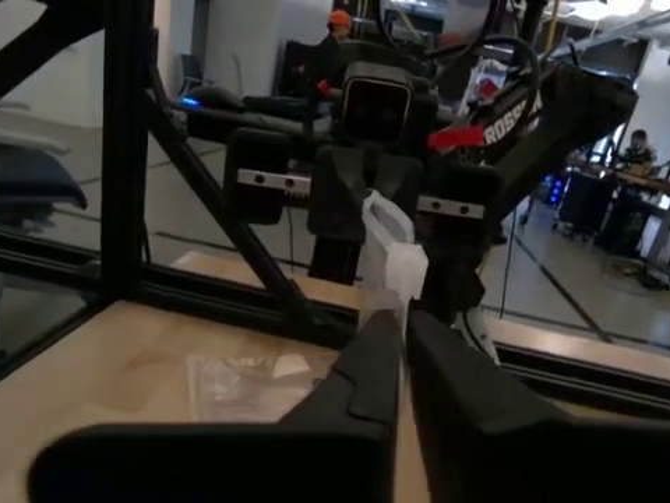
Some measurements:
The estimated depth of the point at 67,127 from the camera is 4.11 m.
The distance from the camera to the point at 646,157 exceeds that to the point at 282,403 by 3.59 m.
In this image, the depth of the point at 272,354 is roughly 0.48 m.
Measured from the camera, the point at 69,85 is 4.07 m away.
